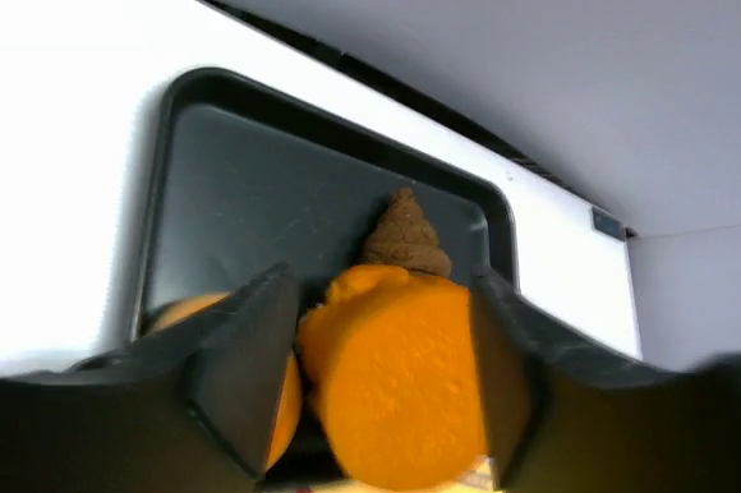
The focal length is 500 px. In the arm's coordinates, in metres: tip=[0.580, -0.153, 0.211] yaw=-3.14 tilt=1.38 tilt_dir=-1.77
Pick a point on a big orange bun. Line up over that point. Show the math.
Big orange bun: at (397, 394)
Where the gripper would land: (146, 343)
Gap right in the picture ≈ 0.097 m
Gap up in the picture ≈ -0.024 m
Picture right, in the arm's axes = (cos(yaw), sin(yaw)) = (cos(-3.14), sin(-3.14)) = (-1.000, -0.002)
Picture up, in the arm's axes = (-sin(yaw), cos(yaw)) = (0.002, -1.000)
Move = gap right · picture right + gap up · picture up = 0.097 · (-1.000, -0.002) + (-0.024) · (0.002, -1.000) = (-0.097, 0.024) m
New position = tip + move = (0.580, -0.153) + (-0.097, 0.024) = (0.483, -0.129) m
Length of the move = √((-0.097)² + 0.024²) = 0.100 m
Lined up before moving (within 0.02 m)? 0.100 ≥ 0.02, so no
